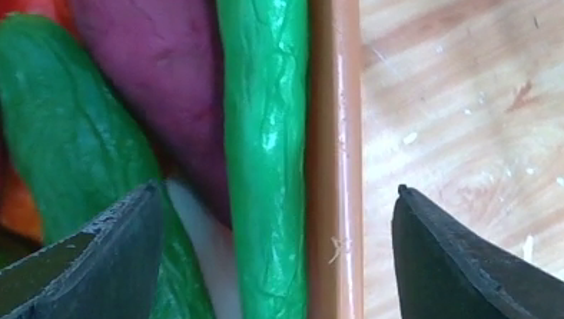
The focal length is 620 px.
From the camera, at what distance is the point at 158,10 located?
180mm

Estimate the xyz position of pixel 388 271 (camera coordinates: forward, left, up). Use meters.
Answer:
(0.360, -0.061, -0.064)

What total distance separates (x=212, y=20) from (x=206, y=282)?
8.5cm

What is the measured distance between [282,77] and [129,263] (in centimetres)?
7.8

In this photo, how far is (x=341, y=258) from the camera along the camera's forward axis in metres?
0.180

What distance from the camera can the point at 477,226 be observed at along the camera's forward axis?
369mm

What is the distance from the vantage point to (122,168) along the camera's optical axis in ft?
0.606

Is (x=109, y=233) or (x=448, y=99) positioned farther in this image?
(x=448, y=99)

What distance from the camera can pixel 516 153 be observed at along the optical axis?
1.214 feet

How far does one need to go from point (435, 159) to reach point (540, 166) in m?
0.068

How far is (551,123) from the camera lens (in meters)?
0.373

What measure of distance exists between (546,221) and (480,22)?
127mm

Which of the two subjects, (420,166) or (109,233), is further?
(420,166)

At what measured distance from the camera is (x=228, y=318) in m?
0.212

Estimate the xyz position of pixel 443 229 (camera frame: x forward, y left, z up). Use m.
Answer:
(0.113, -0.029, -0.013)

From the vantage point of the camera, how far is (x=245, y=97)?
0.574 feet

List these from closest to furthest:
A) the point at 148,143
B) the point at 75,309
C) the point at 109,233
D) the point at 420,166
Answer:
the point at 75,309, the point at 109,233, the point at 148,143, the point at 420,166

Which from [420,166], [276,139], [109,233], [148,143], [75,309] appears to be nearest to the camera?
[75,309]

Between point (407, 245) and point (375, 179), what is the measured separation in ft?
0.746

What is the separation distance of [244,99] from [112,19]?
4.7 centimetres

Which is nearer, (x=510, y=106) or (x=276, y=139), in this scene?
(x=276, y=139)

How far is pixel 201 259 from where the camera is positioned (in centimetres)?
20.8

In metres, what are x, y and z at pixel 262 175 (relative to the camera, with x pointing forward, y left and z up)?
(0.178, 0.006, -0.004)
